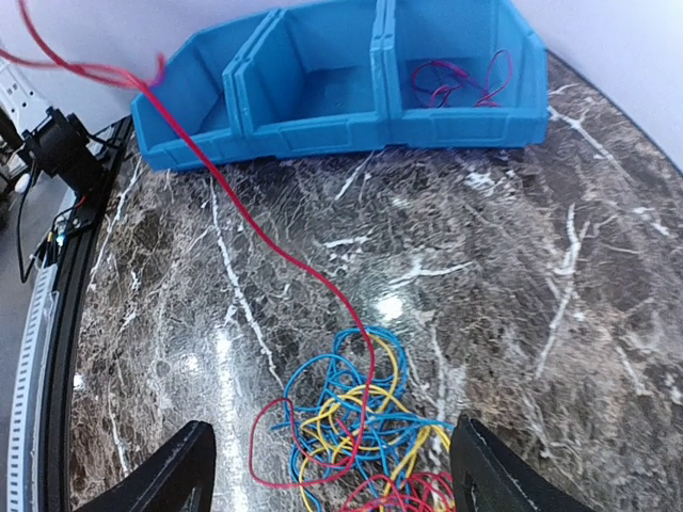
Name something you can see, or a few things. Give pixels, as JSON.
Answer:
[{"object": "dark cable", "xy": [439, 91]}]

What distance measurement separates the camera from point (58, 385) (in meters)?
0.309

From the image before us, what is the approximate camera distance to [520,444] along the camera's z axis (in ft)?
0.657

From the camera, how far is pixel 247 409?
0.260 metres

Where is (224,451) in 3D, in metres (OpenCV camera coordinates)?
(-0.081, 0.148, 0.244)

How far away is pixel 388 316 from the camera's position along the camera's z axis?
277 mm

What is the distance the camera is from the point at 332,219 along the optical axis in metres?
0.343

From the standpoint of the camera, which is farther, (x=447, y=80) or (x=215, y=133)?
(x=447, y=80)

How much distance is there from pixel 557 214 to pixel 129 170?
0.567m

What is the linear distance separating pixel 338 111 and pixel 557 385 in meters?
0.384

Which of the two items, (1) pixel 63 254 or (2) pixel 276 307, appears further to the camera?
(1) pixel 63 254

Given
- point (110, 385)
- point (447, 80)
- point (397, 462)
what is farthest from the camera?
point (447, 80)

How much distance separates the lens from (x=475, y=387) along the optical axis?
9.07 inches

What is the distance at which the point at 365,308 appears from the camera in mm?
285

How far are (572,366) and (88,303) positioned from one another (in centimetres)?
48.5

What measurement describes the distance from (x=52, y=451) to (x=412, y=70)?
0.640 meters

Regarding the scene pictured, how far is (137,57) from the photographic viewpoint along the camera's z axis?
0.541 m

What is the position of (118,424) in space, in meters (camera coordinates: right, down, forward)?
(-0.195, 0.153, 0.273)
